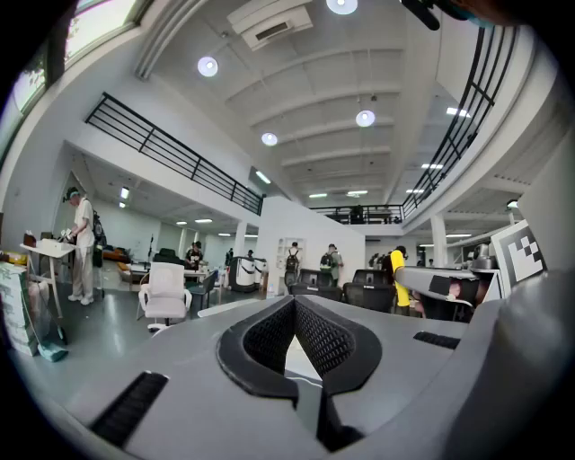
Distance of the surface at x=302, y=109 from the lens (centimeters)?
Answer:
That's 396.1 centimeters.
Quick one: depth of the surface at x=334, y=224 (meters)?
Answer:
About 4.277 meters.
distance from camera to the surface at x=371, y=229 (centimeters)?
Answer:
It's roughly 492.5 centimeters from the lens.
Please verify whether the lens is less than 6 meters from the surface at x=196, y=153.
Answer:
Yes
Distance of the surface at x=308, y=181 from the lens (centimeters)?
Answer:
I'd estimate 787.2 centimeters.
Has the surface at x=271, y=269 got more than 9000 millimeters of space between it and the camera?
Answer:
No
